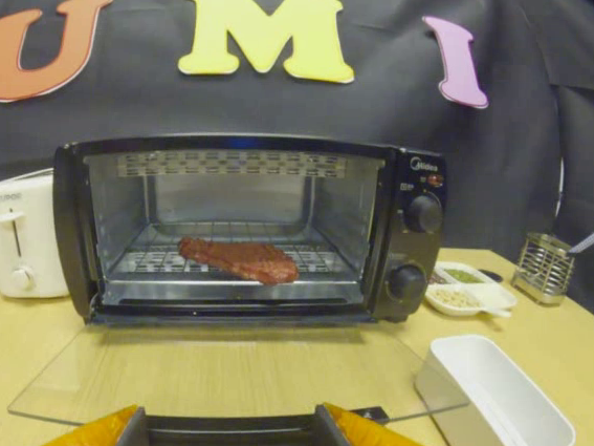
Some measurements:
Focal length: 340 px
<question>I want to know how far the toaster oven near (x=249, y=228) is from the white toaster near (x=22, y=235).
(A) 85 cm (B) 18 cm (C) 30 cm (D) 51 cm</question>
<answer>C</answer>
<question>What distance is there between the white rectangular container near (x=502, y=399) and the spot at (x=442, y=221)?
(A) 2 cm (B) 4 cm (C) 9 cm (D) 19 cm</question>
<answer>D</answer>
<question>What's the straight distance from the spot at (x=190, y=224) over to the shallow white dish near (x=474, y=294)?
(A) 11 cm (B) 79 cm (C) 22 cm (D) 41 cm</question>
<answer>D</answer>
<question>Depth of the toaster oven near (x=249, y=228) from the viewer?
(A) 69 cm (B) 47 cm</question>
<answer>B</answer>
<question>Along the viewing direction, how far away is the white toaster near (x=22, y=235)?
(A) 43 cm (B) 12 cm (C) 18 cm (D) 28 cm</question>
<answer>D</answer>
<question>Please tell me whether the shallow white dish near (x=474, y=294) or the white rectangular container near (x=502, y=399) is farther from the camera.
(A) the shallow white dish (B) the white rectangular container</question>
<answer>A</answer>
